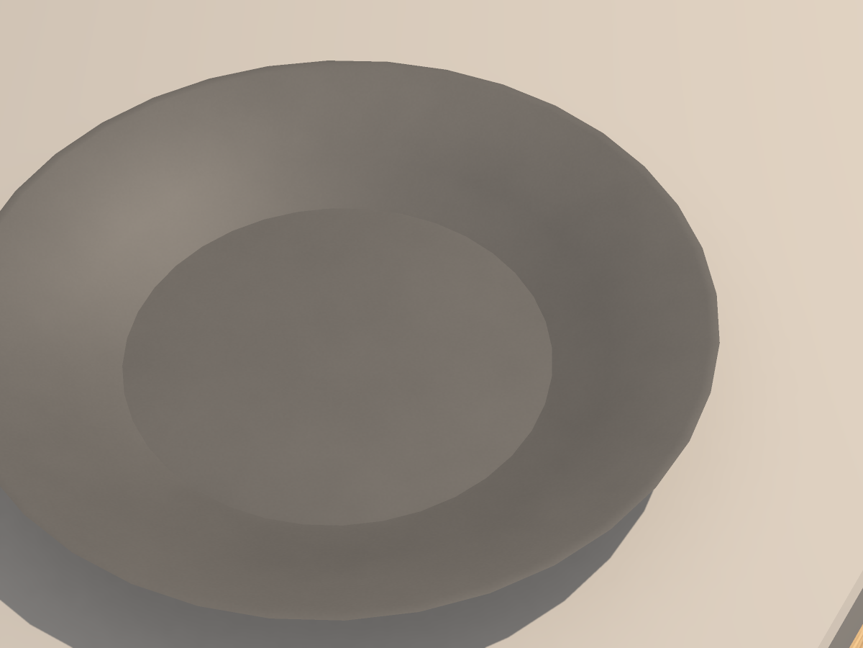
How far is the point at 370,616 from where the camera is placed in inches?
23.93

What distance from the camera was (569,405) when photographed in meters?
0.680

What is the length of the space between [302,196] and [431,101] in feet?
0.167

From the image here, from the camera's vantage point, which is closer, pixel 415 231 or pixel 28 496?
pixel 28 496

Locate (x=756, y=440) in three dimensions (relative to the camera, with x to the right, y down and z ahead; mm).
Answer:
(92, 33, 679)

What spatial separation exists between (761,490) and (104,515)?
0.182 metres

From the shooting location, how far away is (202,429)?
0.678 metres

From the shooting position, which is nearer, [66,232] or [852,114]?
[66,232]

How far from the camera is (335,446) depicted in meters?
0.673

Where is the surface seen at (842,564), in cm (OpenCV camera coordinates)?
(11.2, 6.5, 64.9)

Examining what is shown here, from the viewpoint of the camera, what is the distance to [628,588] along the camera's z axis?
0.643 m

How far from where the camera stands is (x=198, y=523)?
25.56 inches

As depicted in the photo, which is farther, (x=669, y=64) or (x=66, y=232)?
(x=669, y=64)

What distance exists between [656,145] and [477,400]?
0.127m

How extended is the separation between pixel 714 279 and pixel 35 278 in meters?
0.203

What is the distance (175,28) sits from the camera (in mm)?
807

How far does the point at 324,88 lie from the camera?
2.472 feet
